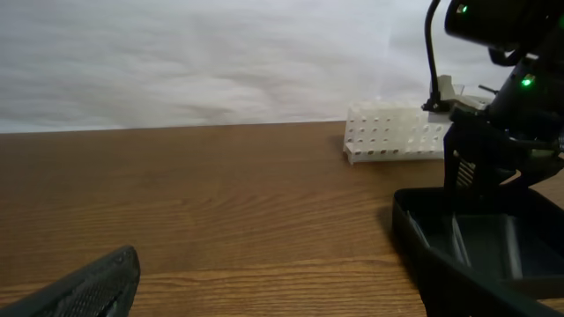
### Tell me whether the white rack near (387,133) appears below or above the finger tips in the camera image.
Above

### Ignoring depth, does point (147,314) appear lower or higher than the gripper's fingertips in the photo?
Lower

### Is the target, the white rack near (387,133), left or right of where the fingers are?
Right

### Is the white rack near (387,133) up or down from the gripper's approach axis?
Down

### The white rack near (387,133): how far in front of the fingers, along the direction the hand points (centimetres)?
38.1 centimetres

